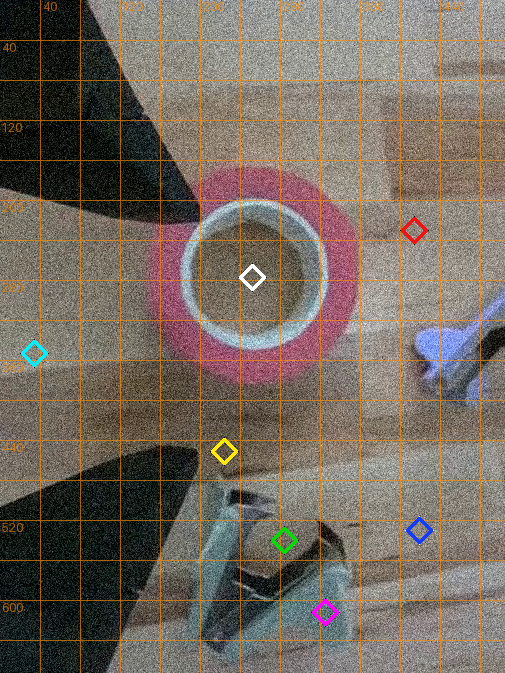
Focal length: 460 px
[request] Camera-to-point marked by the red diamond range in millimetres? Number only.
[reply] 158
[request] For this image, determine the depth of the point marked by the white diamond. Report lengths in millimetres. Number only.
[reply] 153
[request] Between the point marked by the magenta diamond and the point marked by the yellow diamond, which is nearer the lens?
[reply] point marked by the magenta diamond
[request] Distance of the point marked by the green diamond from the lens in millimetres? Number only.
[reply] 161
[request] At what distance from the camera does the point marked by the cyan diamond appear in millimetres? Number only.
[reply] 147
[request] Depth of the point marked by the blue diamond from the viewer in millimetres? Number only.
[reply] 166
